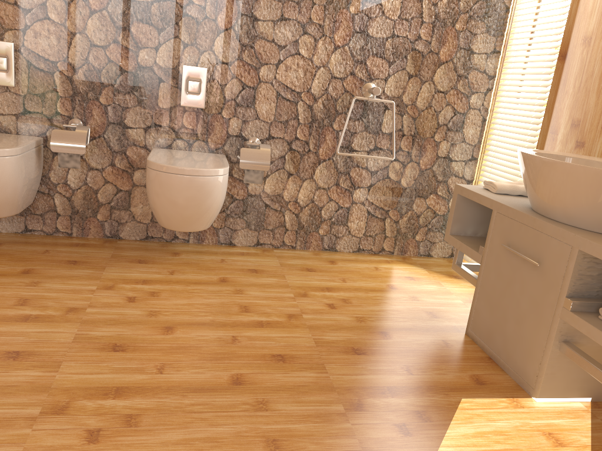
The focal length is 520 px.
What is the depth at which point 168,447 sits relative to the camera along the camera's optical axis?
130 cm

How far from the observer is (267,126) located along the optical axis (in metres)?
2.74

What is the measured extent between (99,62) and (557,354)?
230 cm

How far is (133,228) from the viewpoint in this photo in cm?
275

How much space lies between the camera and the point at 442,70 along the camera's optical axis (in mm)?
2833

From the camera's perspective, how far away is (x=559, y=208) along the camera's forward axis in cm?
172

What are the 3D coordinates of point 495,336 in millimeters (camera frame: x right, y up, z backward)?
(732, -418, -1957)

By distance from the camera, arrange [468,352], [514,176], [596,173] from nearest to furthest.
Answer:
[596,173], [468,352], [514,176]

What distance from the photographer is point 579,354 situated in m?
1.59

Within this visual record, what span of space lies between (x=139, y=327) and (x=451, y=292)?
1532 mm

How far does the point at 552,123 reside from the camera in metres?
2.46

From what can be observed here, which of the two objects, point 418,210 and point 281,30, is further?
point 418,210

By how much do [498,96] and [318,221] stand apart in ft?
4.00

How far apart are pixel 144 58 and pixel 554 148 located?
1998 mm

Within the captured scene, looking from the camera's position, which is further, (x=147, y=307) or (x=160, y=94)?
(x=160, y=94)

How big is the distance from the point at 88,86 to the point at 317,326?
1596 millimetres

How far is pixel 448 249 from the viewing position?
10.3 feet

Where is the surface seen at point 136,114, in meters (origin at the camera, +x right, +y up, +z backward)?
(-0.82, 0.55, -2.60)

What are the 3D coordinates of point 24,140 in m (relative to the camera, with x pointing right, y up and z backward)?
(-1.26, 0.39, -2.37)

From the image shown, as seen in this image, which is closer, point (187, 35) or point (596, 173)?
point (596, 173)

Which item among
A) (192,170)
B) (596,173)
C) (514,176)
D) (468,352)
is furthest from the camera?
(514,176)

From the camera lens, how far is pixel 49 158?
2574 millimetres

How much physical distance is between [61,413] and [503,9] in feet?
9.14
